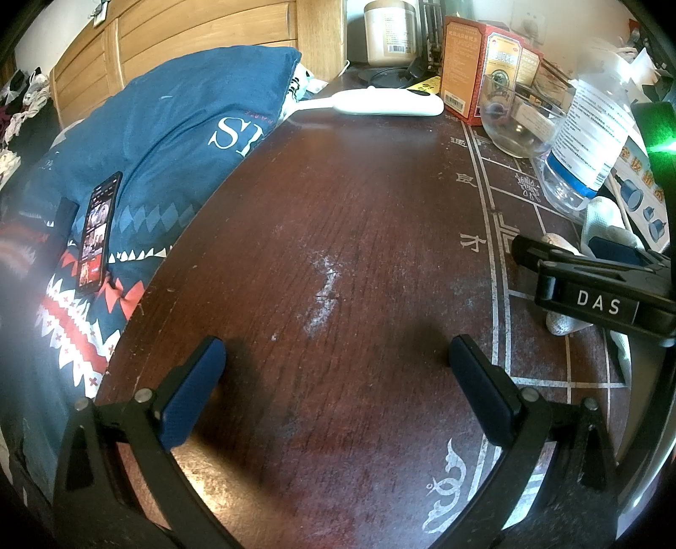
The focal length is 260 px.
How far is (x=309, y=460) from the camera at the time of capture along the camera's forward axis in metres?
0.08

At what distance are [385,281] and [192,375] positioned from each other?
9.9cm

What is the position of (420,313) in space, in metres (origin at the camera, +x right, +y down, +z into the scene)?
(0.041, 0.021, 0.120)

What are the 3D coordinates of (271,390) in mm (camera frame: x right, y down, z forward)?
(-26, 51, 99)

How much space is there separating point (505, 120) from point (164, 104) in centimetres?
38.2

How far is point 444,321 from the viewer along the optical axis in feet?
0.38

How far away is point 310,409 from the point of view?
9.5 centimetres

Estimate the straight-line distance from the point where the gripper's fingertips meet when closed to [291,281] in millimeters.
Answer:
36

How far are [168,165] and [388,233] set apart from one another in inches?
8.68

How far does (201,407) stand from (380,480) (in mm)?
75

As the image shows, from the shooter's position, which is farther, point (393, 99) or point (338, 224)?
point (393, 99)

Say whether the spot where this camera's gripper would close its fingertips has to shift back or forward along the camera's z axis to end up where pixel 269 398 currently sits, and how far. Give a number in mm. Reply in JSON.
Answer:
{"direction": "back", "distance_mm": 33}

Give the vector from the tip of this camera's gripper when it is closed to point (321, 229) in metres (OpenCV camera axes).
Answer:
(-0.007, -0.058, 0.021)

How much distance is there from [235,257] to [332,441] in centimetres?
10.7

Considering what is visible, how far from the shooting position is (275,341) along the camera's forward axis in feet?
0.37

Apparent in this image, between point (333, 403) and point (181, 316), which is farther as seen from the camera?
point (181, 316)

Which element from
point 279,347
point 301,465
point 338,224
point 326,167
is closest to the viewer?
point 301,465

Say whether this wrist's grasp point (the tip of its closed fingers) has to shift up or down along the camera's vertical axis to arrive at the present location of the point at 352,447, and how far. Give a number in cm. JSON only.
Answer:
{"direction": "down", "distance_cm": 3.6}

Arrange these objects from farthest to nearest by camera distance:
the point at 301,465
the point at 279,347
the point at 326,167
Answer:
the point at 326,167
the point at 279,347
the point at 301,465

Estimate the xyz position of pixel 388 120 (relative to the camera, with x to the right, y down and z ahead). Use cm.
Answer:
(5.9, -16.3, 24.7)

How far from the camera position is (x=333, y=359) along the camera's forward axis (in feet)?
0.35

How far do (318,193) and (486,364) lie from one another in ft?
0.47

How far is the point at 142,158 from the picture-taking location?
0.20 metres

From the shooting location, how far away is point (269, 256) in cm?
14.0

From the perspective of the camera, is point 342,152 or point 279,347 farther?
point 342,152

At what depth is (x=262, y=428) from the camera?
0.294ft

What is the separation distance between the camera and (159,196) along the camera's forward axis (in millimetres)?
202
